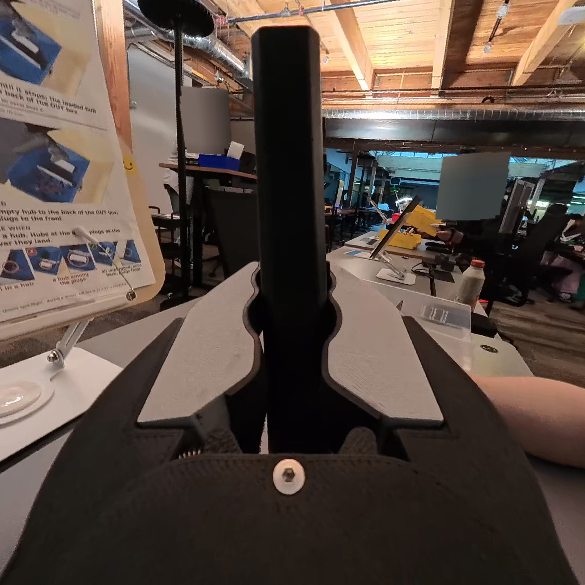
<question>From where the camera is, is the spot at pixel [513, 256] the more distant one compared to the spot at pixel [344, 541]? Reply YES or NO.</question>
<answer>YES</answer>
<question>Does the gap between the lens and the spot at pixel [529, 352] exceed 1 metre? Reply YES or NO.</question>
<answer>YES</answer>
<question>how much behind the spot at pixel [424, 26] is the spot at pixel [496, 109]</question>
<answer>0.78 metres</answer>
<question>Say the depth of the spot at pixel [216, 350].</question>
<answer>0.08 metres</answer>
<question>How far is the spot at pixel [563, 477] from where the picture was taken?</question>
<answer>0.33 metres</answer>
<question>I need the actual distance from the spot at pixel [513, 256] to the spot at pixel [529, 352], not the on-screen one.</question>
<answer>0.81 metres</answer>
